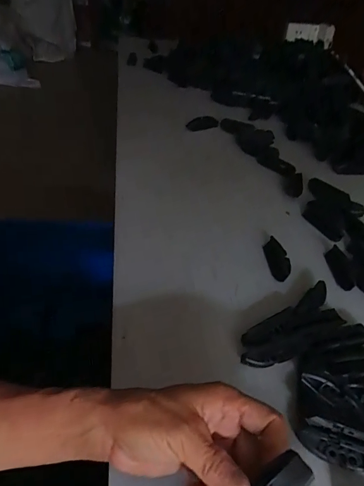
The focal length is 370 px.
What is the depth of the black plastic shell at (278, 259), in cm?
48.2
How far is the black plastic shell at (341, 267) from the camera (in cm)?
48.5
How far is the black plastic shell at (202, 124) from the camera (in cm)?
73.8
